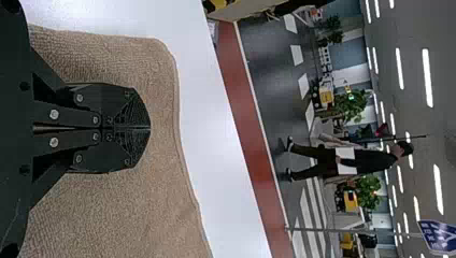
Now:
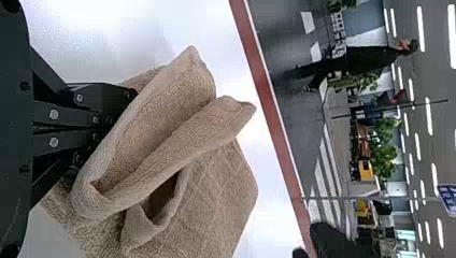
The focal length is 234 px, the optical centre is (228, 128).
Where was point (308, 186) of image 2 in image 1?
[293, 216]
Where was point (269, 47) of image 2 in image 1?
[259, 78]
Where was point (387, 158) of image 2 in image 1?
[371, 189]
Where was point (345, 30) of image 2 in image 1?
[332, 64]
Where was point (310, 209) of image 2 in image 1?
[294, 241]
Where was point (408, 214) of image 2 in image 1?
[392, 247]
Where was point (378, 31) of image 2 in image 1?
[361, 67]
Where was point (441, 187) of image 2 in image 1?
[422, 223]
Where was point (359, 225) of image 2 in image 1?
[344, 257]
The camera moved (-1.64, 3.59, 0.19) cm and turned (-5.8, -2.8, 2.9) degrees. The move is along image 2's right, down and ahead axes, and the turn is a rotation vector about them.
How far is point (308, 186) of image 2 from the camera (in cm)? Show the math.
Same point in image 1: (293, 216)
Lens distortion: small
With the camera's turn undone = (293, 216) rotated by (5.8, 2.8, -2.9) degrees = (307, 187)
Disparity in x = 307 − 308 = -1 px, too small to triangulate
Estimated depth ≈ 386.4 cm
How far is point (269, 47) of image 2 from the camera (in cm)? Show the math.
Same point in image 1: (259, 78)
Lens distortion: small
With the camera's turn undone = (259, 78) rotated by (5.8, 2.8, -2.9) degrees = (268, 50)
Disparity in y = 50 − 47 = 3 px, too small to triangulate
Estimated depth ≈ 331.8 cm
